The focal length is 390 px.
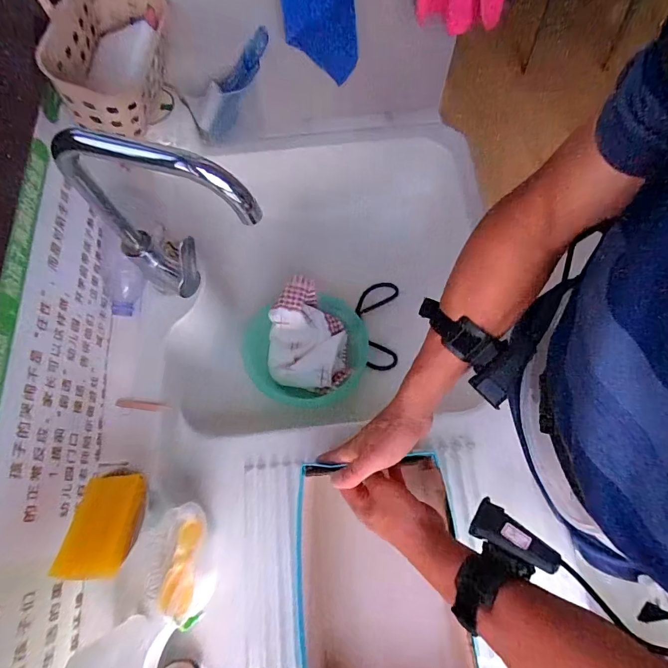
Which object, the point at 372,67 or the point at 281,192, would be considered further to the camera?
the point at 281,192

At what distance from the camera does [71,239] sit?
1.820 ft

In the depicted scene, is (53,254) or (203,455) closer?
(53,254)

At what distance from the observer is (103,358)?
23.12 inches

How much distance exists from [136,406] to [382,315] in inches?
18.37

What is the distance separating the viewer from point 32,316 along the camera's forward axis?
0.46 metres

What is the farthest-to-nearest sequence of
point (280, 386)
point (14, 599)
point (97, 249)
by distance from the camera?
point (280, 386) → point (97, 249) → point (14, 599)

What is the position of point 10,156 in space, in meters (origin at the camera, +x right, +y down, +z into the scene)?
(-0.387, -0.213, 0.472)

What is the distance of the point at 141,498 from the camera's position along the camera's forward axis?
467 millimetres

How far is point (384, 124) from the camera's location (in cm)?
73.9

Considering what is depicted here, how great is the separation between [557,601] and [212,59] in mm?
811

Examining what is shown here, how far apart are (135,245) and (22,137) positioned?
0.17 meters

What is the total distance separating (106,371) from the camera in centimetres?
58.6

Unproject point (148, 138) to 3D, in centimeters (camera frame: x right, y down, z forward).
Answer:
(-31.5, -33.3, 67.3)

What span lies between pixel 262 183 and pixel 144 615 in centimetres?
69.0

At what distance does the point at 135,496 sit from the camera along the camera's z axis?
464 millimetres

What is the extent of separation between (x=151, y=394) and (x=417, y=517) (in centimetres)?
42.3

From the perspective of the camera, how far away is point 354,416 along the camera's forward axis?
28.01 inches

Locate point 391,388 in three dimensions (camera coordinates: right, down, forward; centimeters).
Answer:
(10.7, 10.2, 74.4)

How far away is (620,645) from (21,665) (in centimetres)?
54.2

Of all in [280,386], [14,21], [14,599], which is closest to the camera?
[14,599]

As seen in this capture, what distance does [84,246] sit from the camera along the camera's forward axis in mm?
582

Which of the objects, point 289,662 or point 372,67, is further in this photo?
point 372,67
